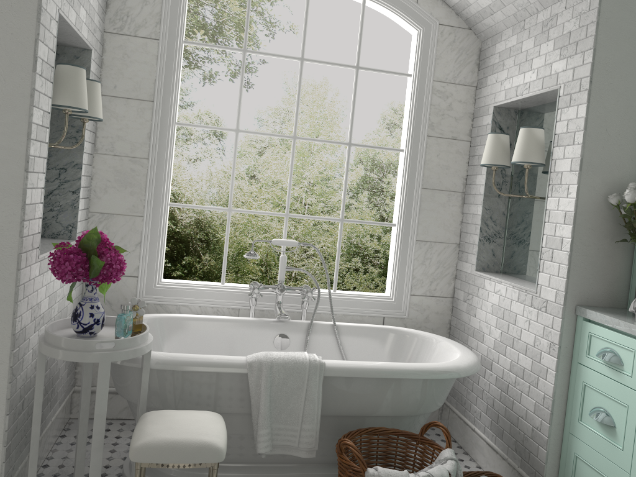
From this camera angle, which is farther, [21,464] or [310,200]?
[310,200]

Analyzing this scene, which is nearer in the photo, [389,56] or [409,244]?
[409,244]

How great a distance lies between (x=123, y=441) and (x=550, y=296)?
2553mm

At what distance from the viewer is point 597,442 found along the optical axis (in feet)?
8.27

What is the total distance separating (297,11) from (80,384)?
6.82 m

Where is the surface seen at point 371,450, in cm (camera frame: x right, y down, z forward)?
(25, 112, 261)

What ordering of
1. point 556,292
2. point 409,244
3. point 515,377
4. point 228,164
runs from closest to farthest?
point 556,292, point 515,377, point 409,244, point 228,164

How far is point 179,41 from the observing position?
3470 millimetres

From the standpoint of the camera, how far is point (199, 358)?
2.54 meters

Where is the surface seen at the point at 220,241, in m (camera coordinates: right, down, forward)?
(-1.52, 0.41, 8.63)

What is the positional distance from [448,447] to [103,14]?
3.05 metres

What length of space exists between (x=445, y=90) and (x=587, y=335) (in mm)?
1909

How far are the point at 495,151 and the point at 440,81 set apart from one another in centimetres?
74

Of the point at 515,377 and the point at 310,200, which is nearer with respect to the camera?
the point at 515,377

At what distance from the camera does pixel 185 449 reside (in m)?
2.04

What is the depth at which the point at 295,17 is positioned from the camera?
8662mm

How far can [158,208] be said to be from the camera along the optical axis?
350 cm

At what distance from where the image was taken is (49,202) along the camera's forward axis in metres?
3.12

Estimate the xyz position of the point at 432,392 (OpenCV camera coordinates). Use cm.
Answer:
(59, 92, 285)

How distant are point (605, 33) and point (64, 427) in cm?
372

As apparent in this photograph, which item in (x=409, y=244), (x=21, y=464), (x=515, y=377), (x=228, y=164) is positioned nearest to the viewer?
(x=21, y=464)

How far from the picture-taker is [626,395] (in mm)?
2376

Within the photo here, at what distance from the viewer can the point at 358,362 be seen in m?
2.71
